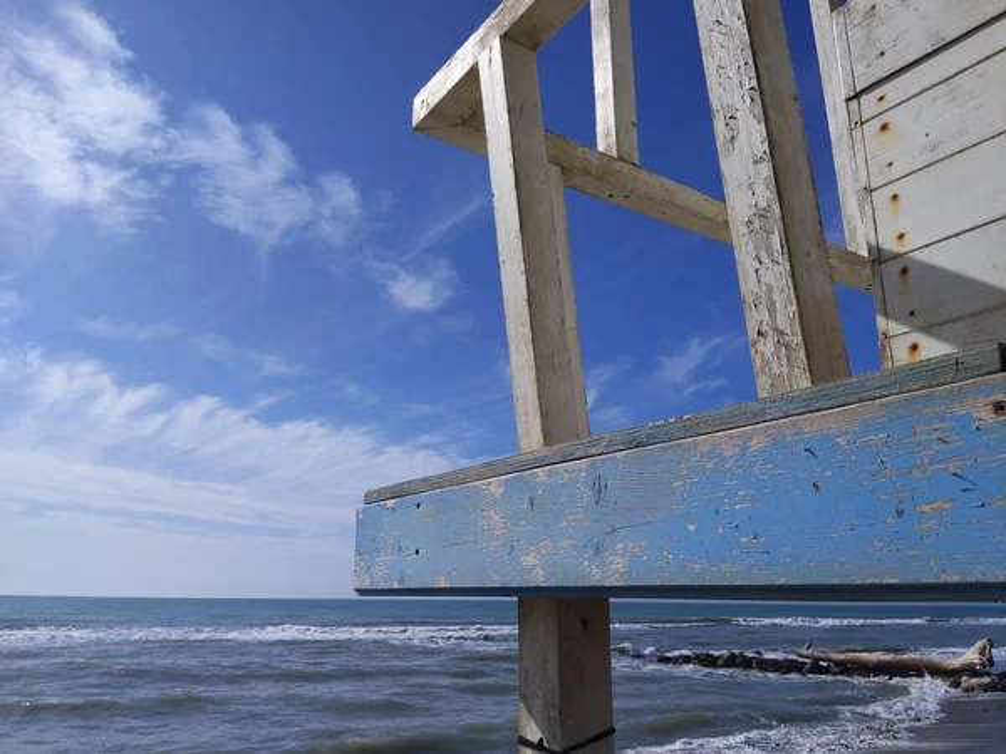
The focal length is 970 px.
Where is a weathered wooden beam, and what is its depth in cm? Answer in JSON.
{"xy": [643, 191], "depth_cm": 267.0}
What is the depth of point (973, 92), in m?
2.305
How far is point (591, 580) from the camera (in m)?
2.201
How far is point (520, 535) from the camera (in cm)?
225.3
